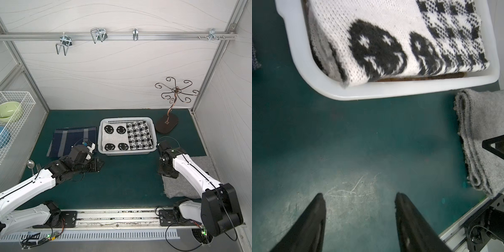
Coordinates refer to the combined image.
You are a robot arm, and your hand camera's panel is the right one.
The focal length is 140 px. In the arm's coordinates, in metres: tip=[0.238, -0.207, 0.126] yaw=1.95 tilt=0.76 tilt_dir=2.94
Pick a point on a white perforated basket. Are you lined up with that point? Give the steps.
White perforated basket: at (380, 91)
Going straight down, the gripper lands at: (323, 173)
Gap right in the picture: about 0.027 m
Gap up in the picture: about 0.084 m
Picture right, in the arm's axes = (cos(yaw), sin(yaw)) = (cos(1.95), sin(1.95)) = (-0.370, 0.929)
Picture up, in the arm's axes = (-sin(yaw), cos(yaw)) = (-0.929, -0.370)
Move = gap right * picture right + gap up * picture up = 0.027 * (-0.370, 0.929) + 0.084 * (-0.929, -0.370) = (-0.088, -0.006) m
Target = tip + move = (0.238, -0.207) + (-0.088, -0.006) = (0.150, -0.213) m
Length of the move = sqrt((-0.088)^2 + (-0.006)^2) = 0.088 m
Lined up (within 0.02 m)? 0.088 >= 0.02, so no
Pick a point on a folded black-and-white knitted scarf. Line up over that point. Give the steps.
Folded black-and-white knitted scarf: at (391, 41)
Going straight down, the gripper lands at: (323, 173)
Gap right in the picture: about 0.047 m
Gap up in the picture: about 0.142 m
Picture right, in the arm's axes = (cos(yaw), sin(yaw)) = (cos(1.95), sin(1.95)) = (-0.370, 0.929)
Picture up, in the arm's axes = (-sin(yaw), cos(yaw)) = (-0.929, -0.370)
Move = gap right * picture right + gap up * picture up = 0.047 * (-0.370, 0.929) + 0.142 * (-0.929, -0.370) = (-0.149, -0.009) m
Target = tip + move = (0.238, -0.207) + (-0.149, -0.009) = (0.089, -0.216) m
Length of the move = sqrt((-0.149)^2 + (-0.009)^2) = 0.149 m
Lined up to begin with (within 0.02 m)? 0.149 >= 0.02, so no
